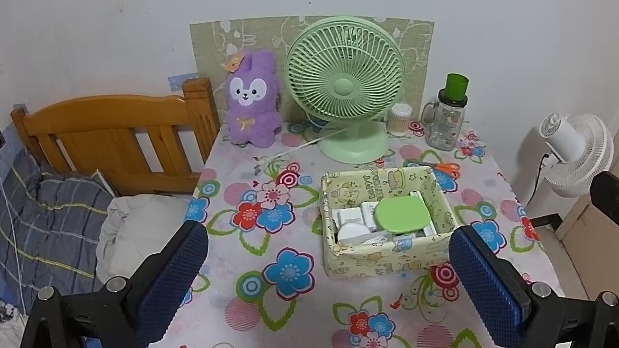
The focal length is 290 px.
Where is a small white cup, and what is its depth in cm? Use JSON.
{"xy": [400, 119], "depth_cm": 70.0}
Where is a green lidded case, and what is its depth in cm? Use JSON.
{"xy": [403, 213], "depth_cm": 45.9}
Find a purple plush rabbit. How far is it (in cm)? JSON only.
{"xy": [253, 98], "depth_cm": 63.9}
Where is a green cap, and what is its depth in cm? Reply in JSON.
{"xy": [456, 85], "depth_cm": 58.8}
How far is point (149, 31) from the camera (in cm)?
60.0
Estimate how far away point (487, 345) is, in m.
0.31
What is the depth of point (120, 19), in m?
0.57
